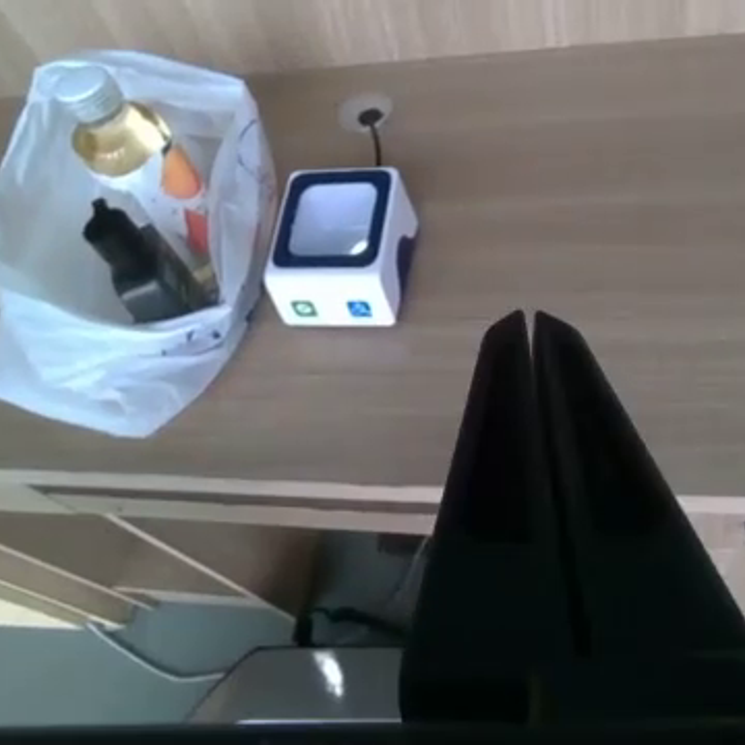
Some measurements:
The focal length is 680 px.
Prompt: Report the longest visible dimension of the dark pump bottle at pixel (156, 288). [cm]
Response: About 9 centimetres.

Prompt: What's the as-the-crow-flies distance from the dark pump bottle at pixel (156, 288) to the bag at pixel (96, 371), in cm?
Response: 7 centimetres

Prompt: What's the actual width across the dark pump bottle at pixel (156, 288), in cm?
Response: It measures about 5 centimetres.

